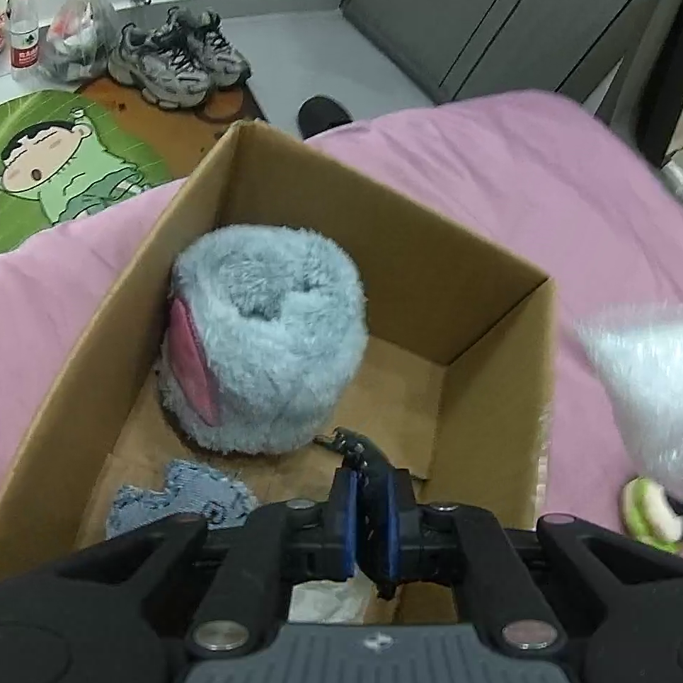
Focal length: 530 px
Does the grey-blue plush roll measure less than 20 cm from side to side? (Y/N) Y.
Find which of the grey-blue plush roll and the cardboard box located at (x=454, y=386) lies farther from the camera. cardboard box
